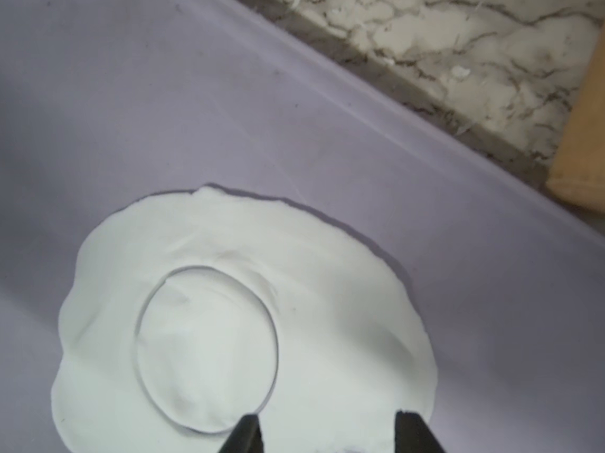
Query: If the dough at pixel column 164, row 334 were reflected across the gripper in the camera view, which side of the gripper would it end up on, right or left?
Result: right
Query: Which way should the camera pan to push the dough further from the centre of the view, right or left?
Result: right
